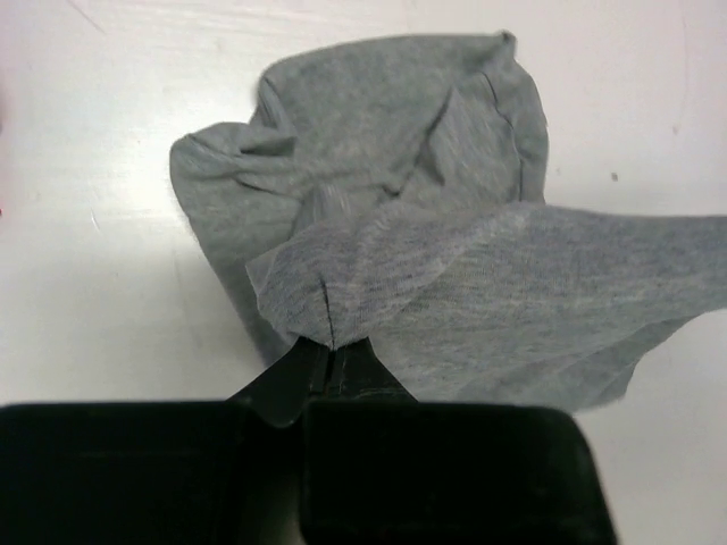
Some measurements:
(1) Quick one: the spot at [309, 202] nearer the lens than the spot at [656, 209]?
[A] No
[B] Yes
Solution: [B]
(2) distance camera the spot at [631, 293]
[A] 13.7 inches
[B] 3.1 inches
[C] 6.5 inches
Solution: [C]
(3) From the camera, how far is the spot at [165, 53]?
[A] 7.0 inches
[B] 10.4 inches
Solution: [B]
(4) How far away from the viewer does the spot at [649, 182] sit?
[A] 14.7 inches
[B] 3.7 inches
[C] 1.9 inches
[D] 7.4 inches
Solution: [A]
